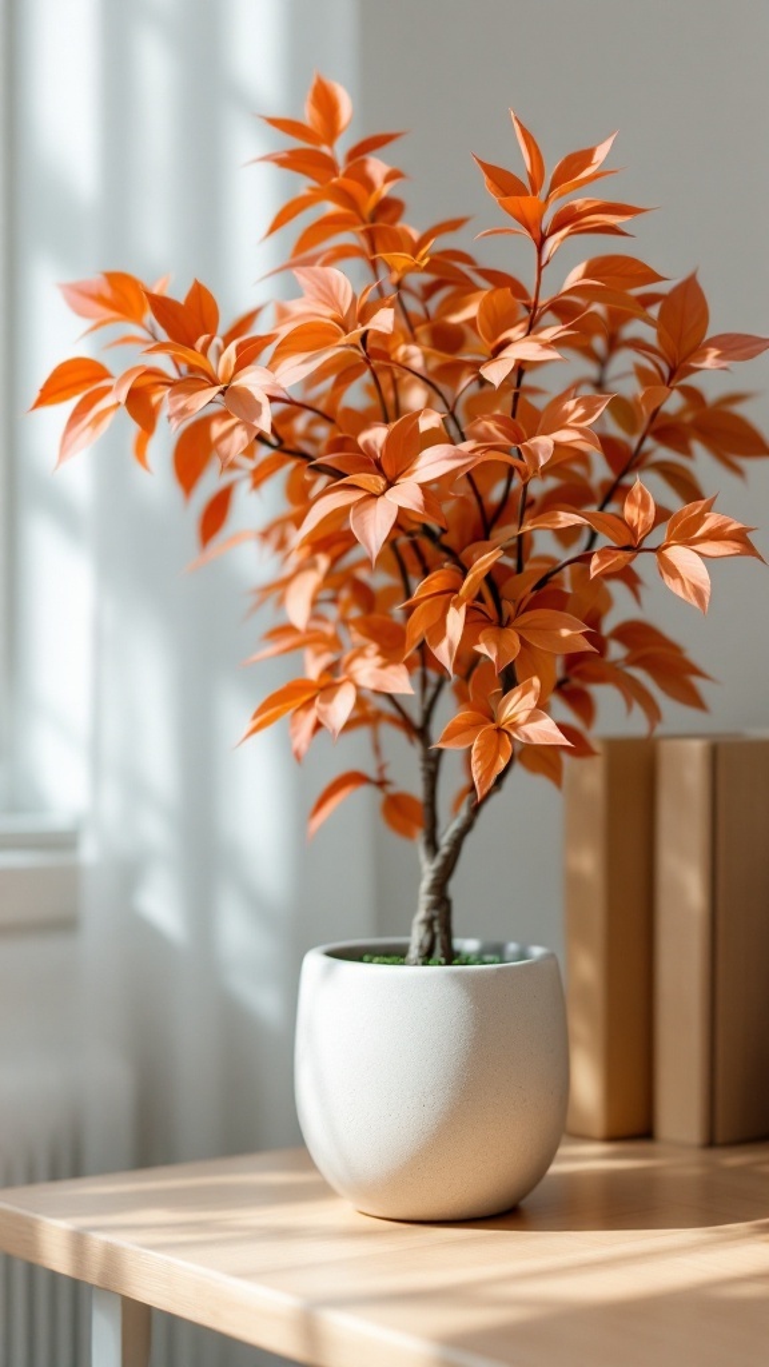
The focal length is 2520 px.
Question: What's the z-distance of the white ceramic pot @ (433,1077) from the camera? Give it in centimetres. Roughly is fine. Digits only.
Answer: 130

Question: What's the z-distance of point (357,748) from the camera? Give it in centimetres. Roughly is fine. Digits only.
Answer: 164

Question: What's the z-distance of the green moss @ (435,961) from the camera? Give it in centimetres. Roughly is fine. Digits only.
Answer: 139

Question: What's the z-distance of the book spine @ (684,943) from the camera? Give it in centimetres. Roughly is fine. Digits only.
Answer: 150

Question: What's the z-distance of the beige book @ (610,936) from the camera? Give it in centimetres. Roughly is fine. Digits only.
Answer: 153

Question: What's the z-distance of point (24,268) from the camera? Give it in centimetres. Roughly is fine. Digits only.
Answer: 181

